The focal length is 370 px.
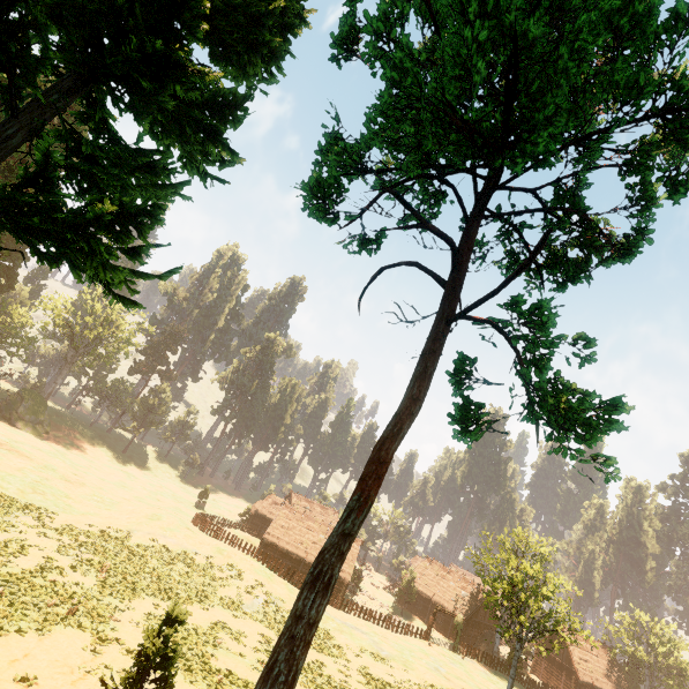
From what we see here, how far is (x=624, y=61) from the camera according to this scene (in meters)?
8.86

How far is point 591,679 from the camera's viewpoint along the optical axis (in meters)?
46.8

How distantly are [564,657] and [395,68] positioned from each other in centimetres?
7081

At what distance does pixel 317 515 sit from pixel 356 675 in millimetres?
47478

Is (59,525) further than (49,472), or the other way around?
(49,472)

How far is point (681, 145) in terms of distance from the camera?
297 inches

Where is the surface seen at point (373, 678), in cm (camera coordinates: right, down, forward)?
(202, 2301, 2515)

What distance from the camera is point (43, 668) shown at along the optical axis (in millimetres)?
12659

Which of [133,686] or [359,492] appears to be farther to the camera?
[133,686]

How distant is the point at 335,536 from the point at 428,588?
59984mm

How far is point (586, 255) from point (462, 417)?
7.59 metres

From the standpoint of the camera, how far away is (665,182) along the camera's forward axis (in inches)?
319

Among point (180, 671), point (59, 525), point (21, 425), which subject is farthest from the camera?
point (21, 425)

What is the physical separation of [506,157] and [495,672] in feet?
183

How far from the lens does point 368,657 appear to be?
29.0 metres

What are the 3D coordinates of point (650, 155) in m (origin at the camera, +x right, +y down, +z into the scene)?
(8.35, -5.15, 10.03)

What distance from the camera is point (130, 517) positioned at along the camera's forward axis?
3493cm

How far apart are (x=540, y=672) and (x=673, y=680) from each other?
1628 centimetres

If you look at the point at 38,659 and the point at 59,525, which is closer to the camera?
the point at 38,659

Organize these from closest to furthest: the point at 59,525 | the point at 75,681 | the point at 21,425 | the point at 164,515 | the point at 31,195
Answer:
the point at 31,195 → the point at 75,681 → the point at 59,525 → the point at 164,515 → the point at 21,425

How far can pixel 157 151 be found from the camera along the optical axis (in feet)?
43.9

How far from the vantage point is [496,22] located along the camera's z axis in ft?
22.8

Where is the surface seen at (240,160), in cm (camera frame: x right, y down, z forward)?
(-365, -646, 1316)
